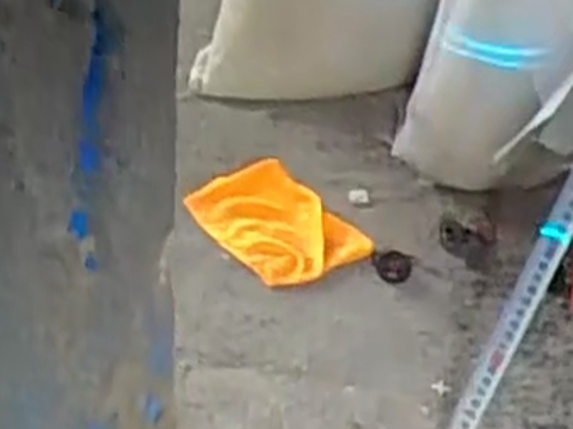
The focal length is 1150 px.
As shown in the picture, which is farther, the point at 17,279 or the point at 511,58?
the point at 511,58

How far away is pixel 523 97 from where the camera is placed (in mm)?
1063

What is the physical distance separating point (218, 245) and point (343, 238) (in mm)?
114

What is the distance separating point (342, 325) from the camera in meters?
0.969

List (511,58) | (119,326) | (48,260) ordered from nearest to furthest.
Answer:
(48,260) → (119,326) → (511,58)

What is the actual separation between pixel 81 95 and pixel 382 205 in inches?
35.22

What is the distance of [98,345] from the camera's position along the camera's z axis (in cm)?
25.2

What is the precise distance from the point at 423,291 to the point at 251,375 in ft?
0.616

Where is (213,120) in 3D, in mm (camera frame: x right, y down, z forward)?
(-74, -95, 1170)

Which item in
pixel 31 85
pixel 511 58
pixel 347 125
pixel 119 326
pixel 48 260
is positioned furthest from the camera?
pixel 347 125

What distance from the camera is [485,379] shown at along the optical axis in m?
0.836

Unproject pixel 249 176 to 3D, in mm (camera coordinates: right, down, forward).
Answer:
(-35, -36, 1079)

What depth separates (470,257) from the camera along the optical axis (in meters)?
1.067

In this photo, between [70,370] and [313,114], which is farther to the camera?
[313,114]

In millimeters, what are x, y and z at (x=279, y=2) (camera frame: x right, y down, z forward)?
(-7, -219, 1192)

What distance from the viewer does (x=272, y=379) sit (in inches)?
36.22

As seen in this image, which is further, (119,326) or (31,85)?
(119,326)

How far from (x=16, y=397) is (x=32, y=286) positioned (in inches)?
1.06

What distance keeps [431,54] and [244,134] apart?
240 mm

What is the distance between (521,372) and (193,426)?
276 mm

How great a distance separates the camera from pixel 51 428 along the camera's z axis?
252 millimetres

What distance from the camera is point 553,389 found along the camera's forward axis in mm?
933

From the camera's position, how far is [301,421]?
88.5cm
